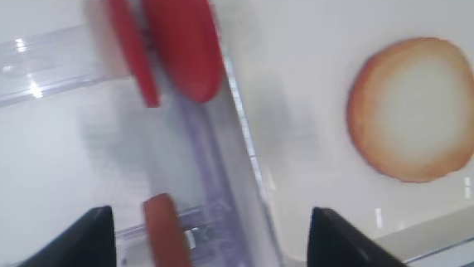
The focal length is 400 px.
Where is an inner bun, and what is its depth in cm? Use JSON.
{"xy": [410, 106], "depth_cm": 28.6}
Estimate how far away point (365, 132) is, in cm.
28.3
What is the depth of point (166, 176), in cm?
26.0
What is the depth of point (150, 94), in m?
0.194
